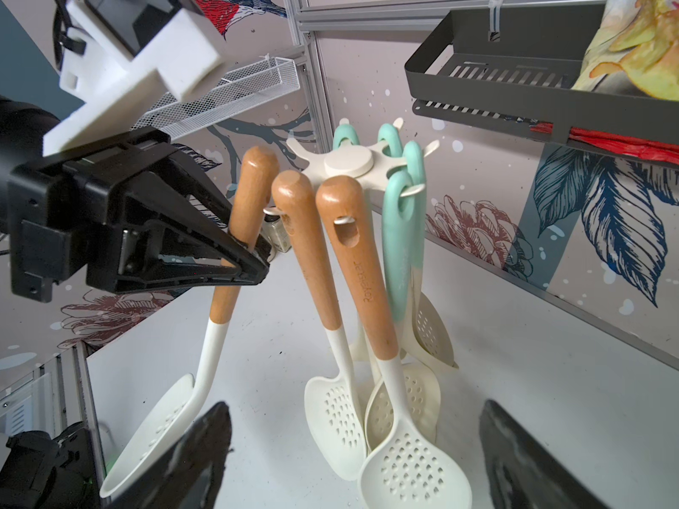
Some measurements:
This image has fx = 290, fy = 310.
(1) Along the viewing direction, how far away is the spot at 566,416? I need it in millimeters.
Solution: 394 mm
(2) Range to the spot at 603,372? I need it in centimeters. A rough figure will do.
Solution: 42 cm
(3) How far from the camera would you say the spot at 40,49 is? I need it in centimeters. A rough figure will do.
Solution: 46 cm
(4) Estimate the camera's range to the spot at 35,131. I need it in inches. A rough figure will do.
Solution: 6 in
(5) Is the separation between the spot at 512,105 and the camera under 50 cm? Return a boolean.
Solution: true
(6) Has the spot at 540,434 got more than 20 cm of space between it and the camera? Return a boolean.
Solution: true
